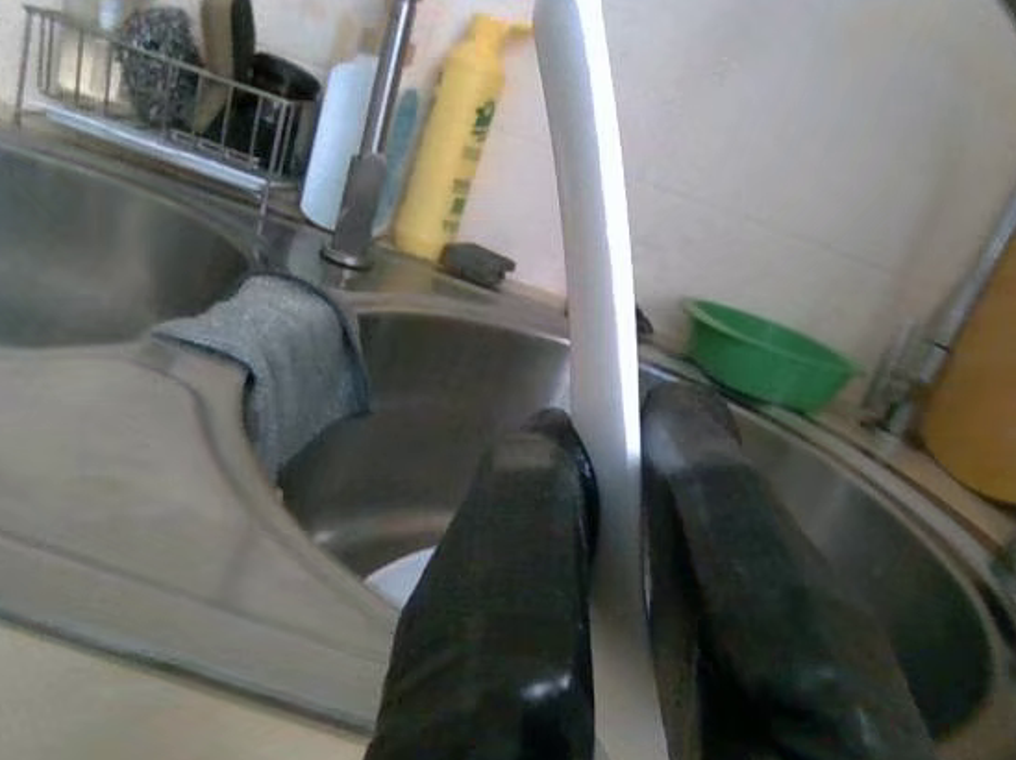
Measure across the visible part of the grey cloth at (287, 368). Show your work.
Real span ≈ 8.9 cm
Edge pixels: (230, 299), (331, 422)
Span in pixels = √((331 - 230)² + (422 - 299)²) = 159 px
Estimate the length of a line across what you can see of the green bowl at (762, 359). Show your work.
Real span ≈ 11.9 cm
Edge pixels: (691, 332), (840, 389)
Span in pixels = √((840 - 691)² + (389 - 332)²) = 160 px
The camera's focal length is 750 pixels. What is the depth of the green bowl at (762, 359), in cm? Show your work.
Distance from the camera = focal length · real span / span in pixels = 750 · 11.9 / 160 = 55.8 cm
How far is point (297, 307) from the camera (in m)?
0.40
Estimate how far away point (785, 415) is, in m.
0.56
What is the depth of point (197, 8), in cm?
58.2
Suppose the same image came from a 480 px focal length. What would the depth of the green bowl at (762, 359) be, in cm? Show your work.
Distance from the camera = focal length · real span / span in pixels = 480 · 11.9 / 160 = 35.7 cm
